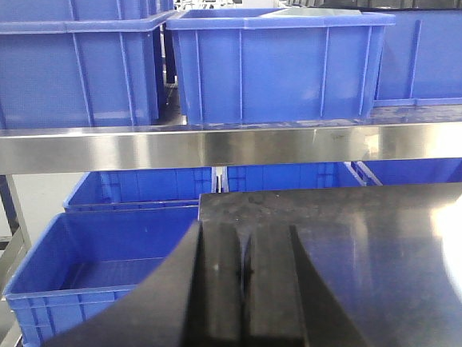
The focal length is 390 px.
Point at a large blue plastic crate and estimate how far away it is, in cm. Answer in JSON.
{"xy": [74, 73], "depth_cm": 60.1}
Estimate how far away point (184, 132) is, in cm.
59.9
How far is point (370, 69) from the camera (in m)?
0.638
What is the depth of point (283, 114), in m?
0.659
